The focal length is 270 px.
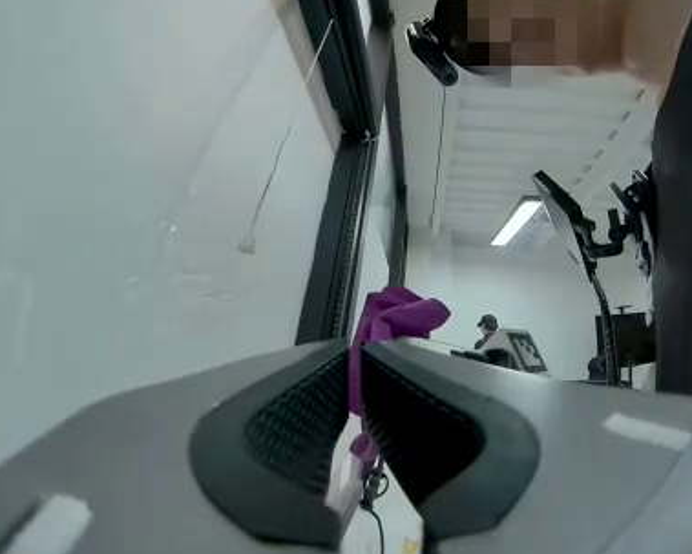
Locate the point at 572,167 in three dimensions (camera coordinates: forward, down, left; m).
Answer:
(2.129, -0.998, -2.302)

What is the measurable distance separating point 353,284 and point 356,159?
35.3 cm

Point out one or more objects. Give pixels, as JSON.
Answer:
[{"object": "cloth", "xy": [398, 317]}]

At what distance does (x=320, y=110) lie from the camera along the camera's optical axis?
1.896 feet

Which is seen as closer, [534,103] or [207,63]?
[207,63]

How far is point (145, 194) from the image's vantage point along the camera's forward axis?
0.228m

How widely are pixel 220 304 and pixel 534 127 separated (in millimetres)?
2560

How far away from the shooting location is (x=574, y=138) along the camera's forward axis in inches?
69.27

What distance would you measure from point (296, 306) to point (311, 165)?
1.047ft

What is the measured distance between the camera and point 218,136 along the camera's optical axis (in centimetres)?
30.4

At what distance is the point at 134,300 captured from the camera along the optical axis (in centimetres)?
23.6

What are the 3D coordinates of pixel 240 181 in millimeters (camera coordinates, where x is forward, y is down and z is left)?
(366, -131, 154)

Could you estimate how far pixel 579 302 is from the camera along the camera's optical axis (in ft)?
11.509

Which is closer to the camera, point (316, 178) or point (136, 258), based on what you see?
point (136, 258)

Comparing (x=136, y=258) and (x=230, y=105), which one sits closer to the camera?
(x=136, y=258)

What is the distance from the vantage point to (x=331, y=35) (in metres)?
0.420

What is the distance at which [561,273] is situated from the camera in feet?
11.901

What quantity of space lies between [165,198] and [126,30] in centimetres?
17.0
